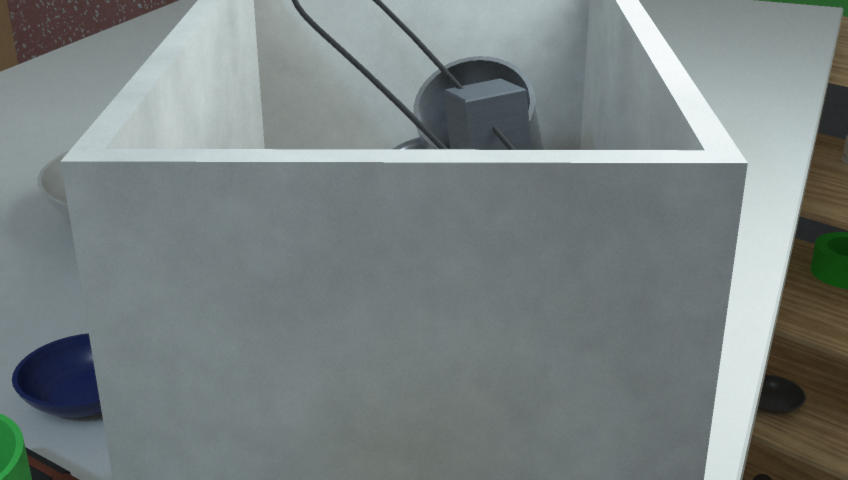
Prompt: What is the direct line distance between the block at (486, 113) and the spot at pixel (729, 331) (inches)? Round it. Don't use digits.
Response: ten inches

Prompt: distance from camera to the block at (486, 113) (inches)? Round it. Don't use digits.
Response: twenty-three inches

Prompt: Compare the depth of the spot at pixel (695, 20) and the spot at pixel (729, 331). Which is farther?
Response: the spot at pixel (695, 20)

